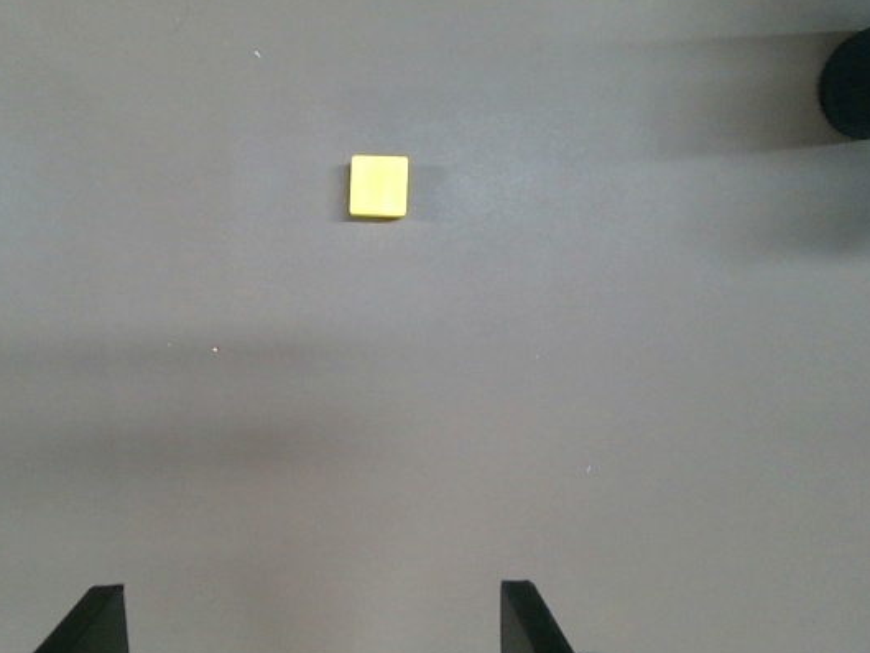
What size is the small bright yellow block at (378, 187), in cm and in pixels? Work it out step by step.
Actual size ~ 5.1 cm
Endpoints: (377, 215), (380, 155)
Size in pixels = sqrt((380 - 377)**2 + (215 - 155)**2) = 60 px
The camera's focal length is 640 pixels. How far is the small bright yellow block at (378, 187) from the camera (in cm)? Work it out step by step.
Depth = focal length * actual size / size in pixels = 640 * 5.1 / 60 = 54.4 cm
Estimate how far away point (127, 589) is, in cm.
66.4
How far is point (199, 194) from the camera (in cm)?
59.5
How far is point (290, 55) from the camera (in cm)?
57.2
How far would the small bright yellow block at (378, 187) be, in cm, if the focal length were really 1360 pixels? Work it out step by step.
Depth = focal length * actual size / size in pixels = 1360 * 5.1 / 60 = 115.6 cm
